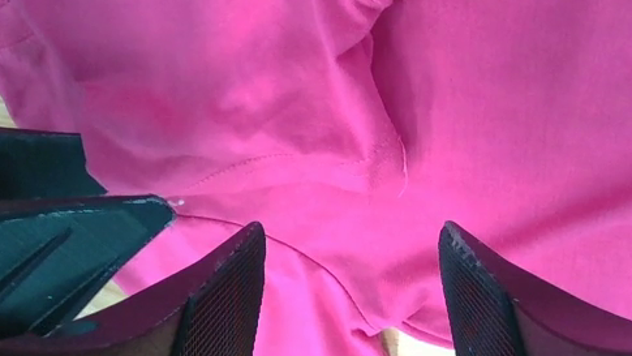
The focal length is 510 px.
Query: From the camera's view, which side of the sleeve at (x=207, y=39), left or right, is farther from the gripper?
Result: left
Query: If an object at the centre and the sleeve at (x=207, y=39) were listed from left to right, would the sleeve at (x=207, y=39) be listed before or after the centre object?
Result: before
